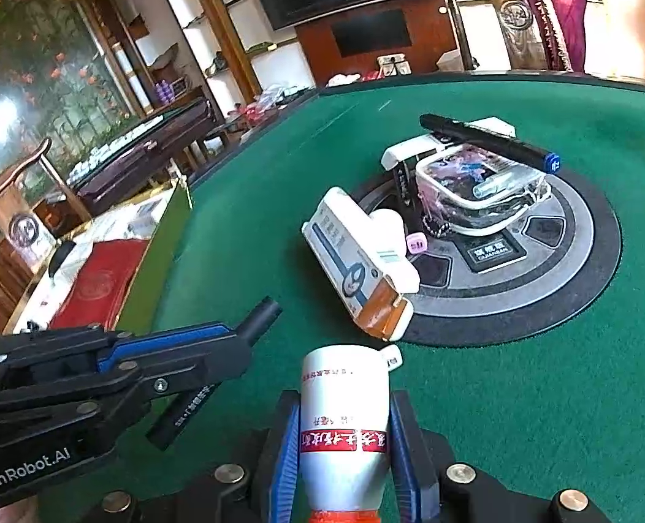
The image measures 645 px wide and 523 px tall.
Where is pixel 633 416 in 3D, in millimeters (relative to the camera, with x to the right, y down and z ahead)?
(136, 63, 113)

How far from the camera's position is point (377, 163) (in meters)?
0.378

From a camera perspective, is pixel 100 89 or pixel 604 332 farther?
pixel 100 89

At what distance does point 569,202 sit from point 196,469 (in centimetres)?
30.1

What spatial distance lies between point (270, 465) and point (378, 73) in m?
2.491

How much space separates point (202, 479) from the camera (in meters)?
0.070

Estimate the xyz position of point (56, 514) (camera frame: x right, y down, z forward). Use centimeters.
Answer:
(-19.4, 16.9, 17.2)

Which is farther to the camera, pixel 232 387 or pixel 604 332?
pixel 232 387

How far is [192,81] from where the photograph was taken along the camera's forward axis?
2.983 meters

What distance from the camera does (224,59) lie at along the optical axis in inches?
102.77

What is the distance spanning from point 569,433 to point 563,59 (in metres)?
1.167

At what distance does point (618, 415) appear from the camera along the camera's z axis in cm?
11.7

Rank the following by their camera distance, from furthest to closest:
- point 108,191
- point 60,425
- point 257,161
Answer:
point 108,191 > point 257,161 > point 60,425

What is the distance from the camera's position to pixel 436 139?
0.293 metres

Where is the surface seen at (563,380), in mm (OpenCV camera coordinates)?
(111, 52, 142)

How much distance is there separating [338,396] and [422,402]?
84 mm

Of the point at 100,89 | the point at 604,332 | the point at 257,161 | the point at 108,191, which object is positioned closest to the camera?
the point at 604,332

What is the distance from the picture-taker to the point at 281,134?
1.914ft

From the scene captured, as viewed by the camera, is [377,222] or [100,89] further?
[100,89]

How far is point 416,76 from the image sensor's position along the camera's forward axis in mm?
602

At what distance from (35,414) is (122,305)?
7.74 inches

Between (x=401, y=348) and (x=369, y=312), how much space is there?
0.093 feet

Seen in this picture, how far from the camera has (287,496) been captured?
0.076 meters
